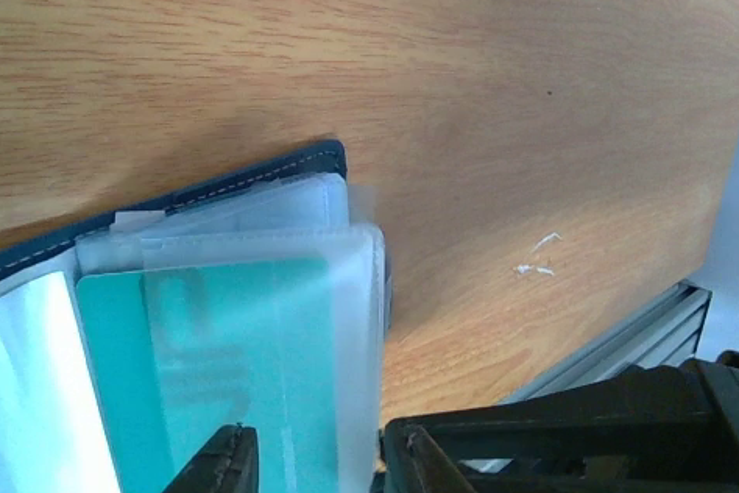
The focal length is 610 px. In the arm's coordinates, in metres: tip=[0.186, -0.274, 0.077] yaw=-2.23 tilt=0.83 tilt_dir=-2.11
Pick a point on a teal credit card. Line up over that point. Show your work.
Teal credit card: pixel (206, 348)
Going straight down, the gripper lands at: (146, 345)
Offset right in the image: about 0.010 m
Offset up in the image: about -0.001 m
Image right, in the arm's axes = (cos(yaw), sin(yaw)) = (cos(-2.23), sin(-2.23)) = (-0.612, -0.790)
Image up, in the arm's axes = (-sin(yaw), cos(yaw)) = (0.790, -0.612)
Move = offset right * image right + offset up * image up = 0.010 * (-0.612, -0.790) + (-0.001) * (0.790, -0.612) = (-0.007, -0.007) m
Target = tip + move = (0.186, -0.274) + (-0.007, -0.007) = (0.179, -0.281) m
Length of the move = sqrt((-0.007)^2 + (-0.007)^2) = 0.010 m
Already lined up (within 0.02 m)? 0.010 < 0.02, so yes
